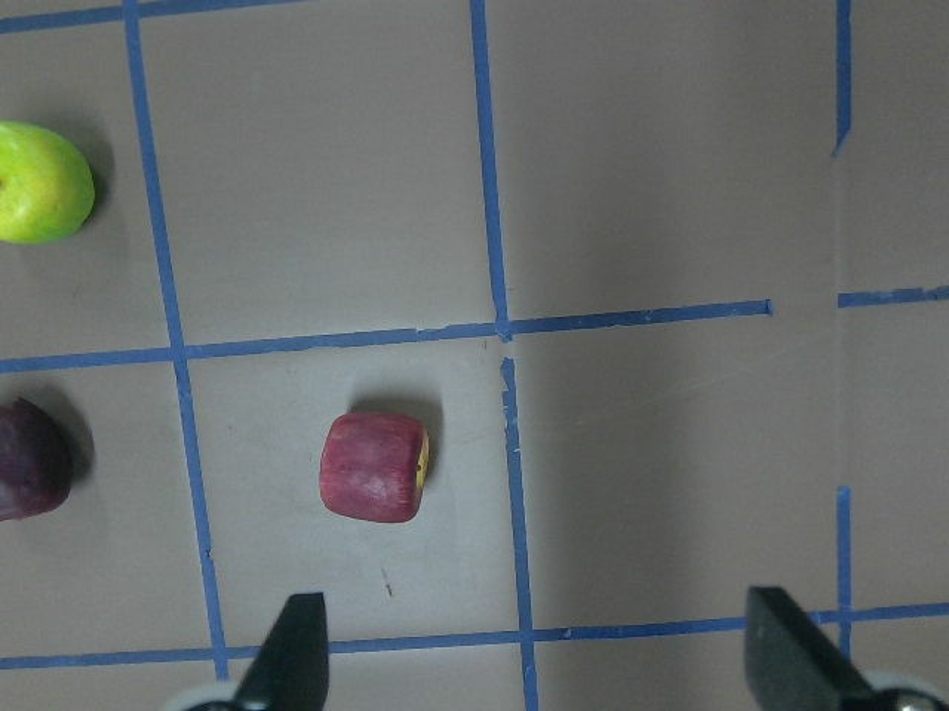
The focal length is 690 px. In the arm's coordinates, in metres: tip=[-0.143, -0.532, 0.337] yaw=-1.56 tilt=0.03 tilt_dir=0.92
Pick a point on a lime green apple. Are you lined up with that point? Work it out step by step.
Lime green apple: pixel (42, 182)
Going straight down, the gripper lands at: (510, 392)
Error right in the picture: about -0.295 m
Error up in the picture: about 0.148 m
Picture right, in the arm's axes = (cos(yaw), sin(yaw)) = (cos(-1.56), sin(-1.56)) = (0.011, -1.000)
Picture up, in the arm's axes = (-sin(yaw), cos(yaw)) = (1.000, 0.011)
Move = error right * picture right + error up * picture up = -0.295 * (0.011, -1.000) + 0.148 * (1.000, 0.011) = (0.145, 0.297) m
Target = tip + move = (-0.143, -0.532) + (0.145, 0.297) = (0.002, -0.235) m
Distance to move = sqrt(0.145^2 + 0.297^2) = 0.331 m
Lined up (within 0.02 m)? 0.331 >= 0.02, so no
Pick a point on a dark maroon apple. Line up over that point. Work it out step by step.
Dark maroon apple: pixel (30, 459)
Going straight down, the gripper lands at: (510, 392)
Error right in the picture: about -0.330 m
Error up in the picture: about -0.035 m
Picture right, in the arm's axes = (cos(yaw), sin(yaw)) = (cos(-1.56), sin(-1.56)) = (0.011, -1.000)
Picture up, in the arm's axes = (-sin(yaw), cos(yaw)) = (1.000, 0.011)
Move = error right * picture right + error up * picture up = -0.330 * (0.011, -1.000) + (-0.035) * (1.000, 0.011) = (-0.039, 0.330) m
Target = tip + move = (-0.143, -0.532) + (-0.039, 0.330) = (-0.182, -0.202) m
Distance to move = sqrt((-0.039)^2 + 0.330^2) = 0.332 m
Lined up before the move (within 0.02 m)? 0.332 >= 0.02, so no
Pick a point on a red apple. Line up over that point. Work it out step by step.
Red apple: pixel (372, 465)
Going straight down, the gripper lands at: (510, 392)
Error right in the picture: about -0.090 m
Error up in the picture: about -0.037 m
Picture right, in the arm's axes = (cos(yaw), sin(yaw)) = (cos(-1.56), sin(-1.56)) = (0.011, -1.000)
Picture up, in the arm's axes = (-sin(yaw), cos(yaw)) = (1.000, 0.011)
Move = error right * picture right + error up * picture up = -0.090 * (0.011, -1.000) + (-0.037) * (1.000, 0.011) = (-0.038, 0.090) m
Target = tip + move = (-0.143, -0.532) + (-0.038, 0.090) = (-0.181, -0.442) m
Distance to move = sqrt((-0.038)^2 + 0.090^2) = 0.098 m
Lined up before the move (within 0.02 m)? 0.098 >= 0.02, so no
